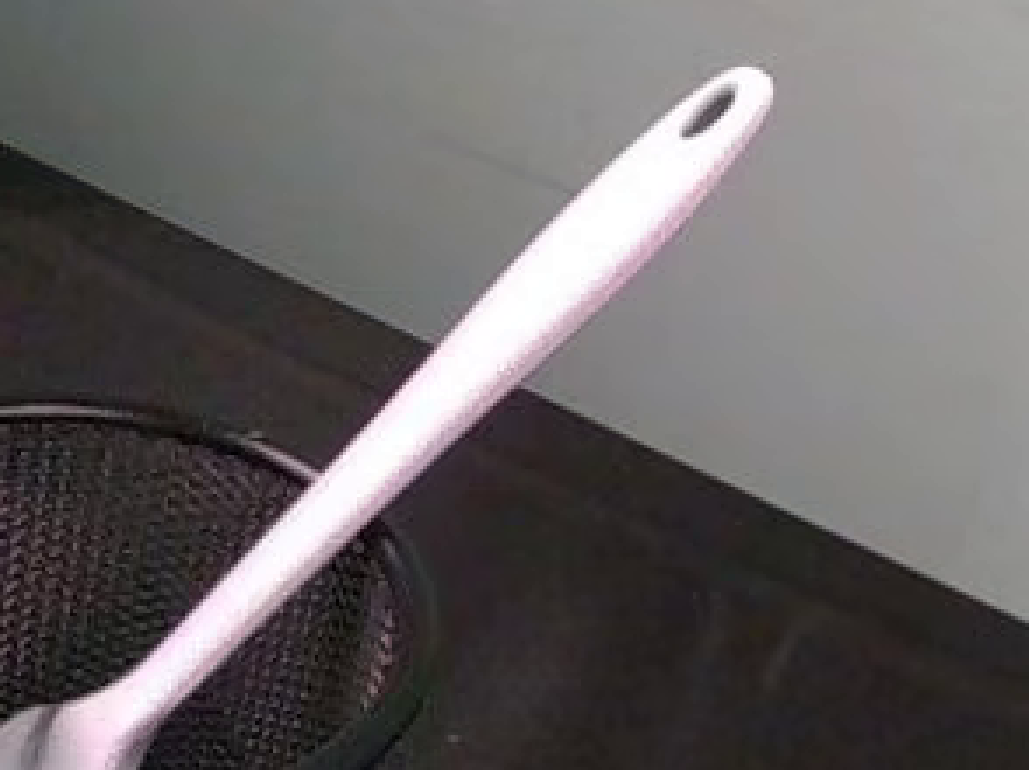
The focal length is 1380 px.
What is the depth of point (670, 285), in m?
0.761
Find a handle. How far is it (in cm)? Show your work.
Pixel: (628, 215)
Edges: (119, 722), (765, 76)
Size in pixels = √((765 − 119)² + (722 − 76)²) = 914 px
Physical size ≈ 13.5 cm
Depth = focal length × physical size / size in pixels = 1380 × 13.5 / 914 = 20.4 cm
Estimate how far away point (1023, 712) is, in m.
0.388
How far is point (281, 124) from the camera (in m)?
0.799
